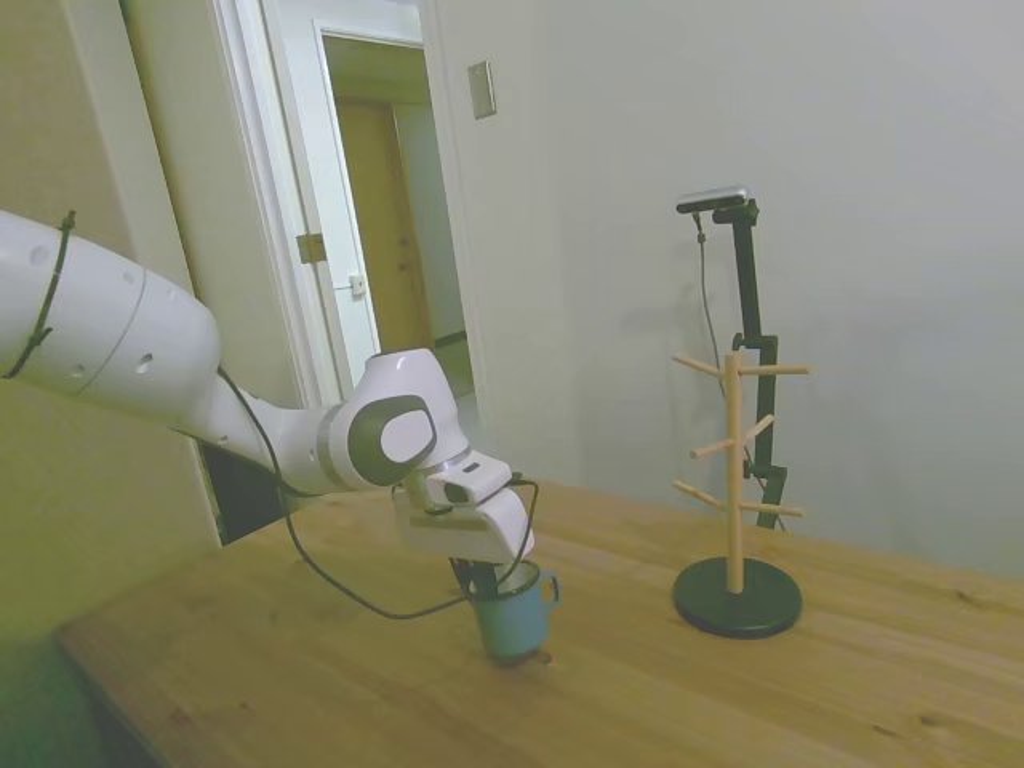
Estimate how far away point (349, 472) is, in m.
0.607
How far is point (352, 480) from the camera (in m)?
0.615
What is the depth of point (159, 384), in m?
0.458
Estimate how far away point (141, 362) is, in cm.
44.4
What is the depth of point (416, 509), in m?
0.759
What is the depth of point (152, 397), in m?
0.463
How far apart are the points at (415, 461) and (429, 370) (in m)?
0.109
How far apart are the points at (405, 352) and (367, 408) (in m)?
0.090
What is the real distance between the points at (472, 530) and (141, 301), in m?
0.405
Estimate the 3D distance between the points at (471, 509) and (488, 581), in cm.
12.4
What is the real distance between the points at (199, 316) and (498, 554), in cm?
38.8
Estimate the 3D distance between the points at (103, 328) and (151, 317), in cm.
3.1
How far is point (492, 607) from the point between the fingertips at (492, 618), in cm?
2.3
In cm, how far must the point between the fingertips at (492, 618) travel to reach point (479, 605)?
2.7
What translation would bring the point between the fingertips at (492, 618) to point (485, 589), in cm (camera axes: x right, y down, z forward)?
-0.7, -4.3, -2.5
